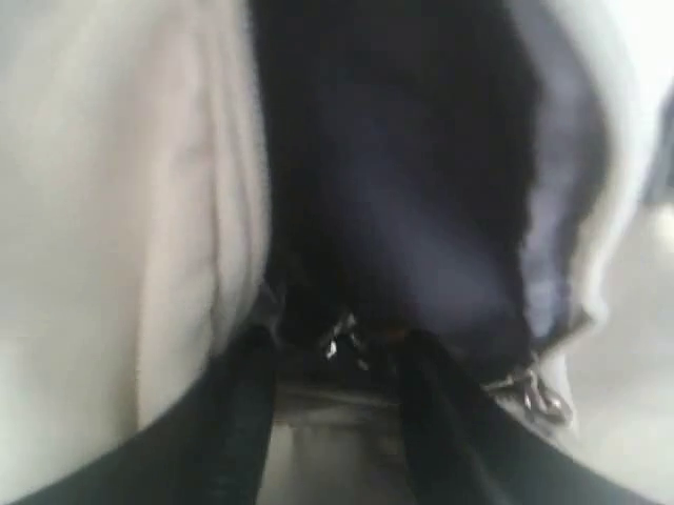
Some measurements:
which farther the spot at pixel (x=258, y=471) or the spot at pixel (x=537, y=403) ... The spot at pixel (x=537, y=403)
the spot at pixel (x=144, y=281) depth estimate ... 3.8 inches
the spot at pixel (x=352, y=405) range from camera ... 4.7 inches
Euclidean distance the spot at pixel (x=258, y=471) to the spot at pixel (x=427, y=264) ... 2.2 inches
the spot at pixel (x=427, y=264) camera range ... 4.5 inches
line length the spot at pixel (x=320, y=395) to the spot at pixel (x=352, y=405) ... 0.3 inches
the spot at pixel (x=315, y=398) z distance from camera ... 4.6 inches
